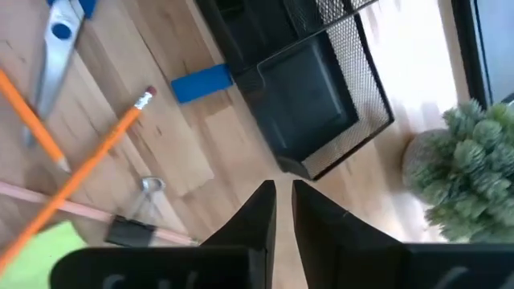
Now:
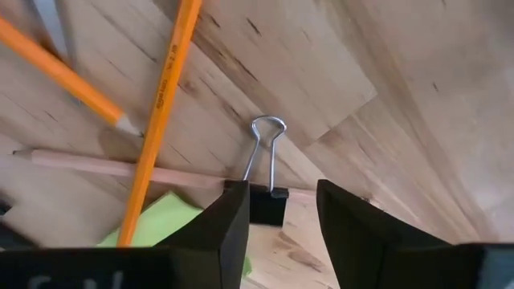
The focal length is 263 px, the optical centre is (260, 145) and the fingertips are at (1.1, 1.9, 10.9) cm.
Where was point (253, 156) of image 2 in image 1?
[138, 202]
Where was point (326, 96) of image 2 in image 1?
[188, 172]
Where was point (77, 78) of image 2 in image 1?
[42, 128]
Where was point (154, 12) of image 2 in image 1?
[109, 111]
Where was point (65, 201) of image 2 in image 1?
out of view
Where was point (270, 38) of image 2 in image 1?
[166, 138]
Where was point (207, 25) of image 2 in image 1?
[136, 124]
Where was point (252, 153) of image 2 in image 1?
[139, 200]
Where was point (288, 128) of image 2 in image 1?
[165, 187]
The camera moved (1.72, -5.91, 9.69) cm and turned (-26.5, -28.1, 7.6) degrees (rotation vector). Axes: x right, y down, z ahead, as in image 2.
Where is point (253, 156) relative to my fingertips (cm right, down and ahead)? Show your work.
Same point in image 1: (138, 202)
Lens distortion: small
Without the rotation = (138, 202) rotated by (26.5, 28.1, -7.6) degrees = (276, 82)
Parallax in y = 82 - 156 = -74 px
Pixels from centre = 82 - 145 = -63 px
Depth = (focal length * move down - pixels from centre * move ahead) / parallax = (263 * (-5.91) - (-63) * 9.69) / (-74) = (-1554.33 - (-610.47)) / (-74) = -943.86 / (-74) = 12.8 cm
Right of the camera = (x - centre x) * depth / focal length = (253 - 260) * 12.8 / 263 = -0.3 cm
Down from the camera = (y - centre y) * depth / focal length = (156 - 145) * 12.8 / 263 = 0.5 cm
Offset = (right, down, depth) - fingertips = (-0.3, 0.5, 12.8) - (1.1, 1.9, 10.9) = (-1.4, -1.4, 1.9) cm
Between the fingers? no
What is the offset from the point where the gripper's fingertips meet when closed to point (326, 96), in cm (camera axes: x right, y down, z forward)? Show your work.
Same point in image 1: (188, 172)
Lens distortion: small
Without the rotation = (188, 172) rotated by (26.5, 28.1, -7.6) degrees = (317, 45)
Parallax in y = 45 - 96 = -51 px
Pixels from centre = 45 - 145 = -100 px
Depth = (focal length * move down - pixels from centre * move ahead) / parallax = (263 * (-5.91) - (-100) * 9.69) / (-51) = (-1554.33 - (-969)) / (-51) = -585.33 / (-51) = 11.5 cm
Right of the camera = (x - centre x) * depth / focal length = (326 - 260) * 11.5 / 263 = 2.9 cm
Down from the camera = (y - centre y) * depth / focal length = (96 - 145) * 11.5 / 263 = -2.1 cm
Offset = (right, down, depth) - fingertips = (2.9, -2.1, 11.5) - (1.1, 1.9, 10.9) = (1.8, -4.0, 0.6) cm
Between the fingers? no
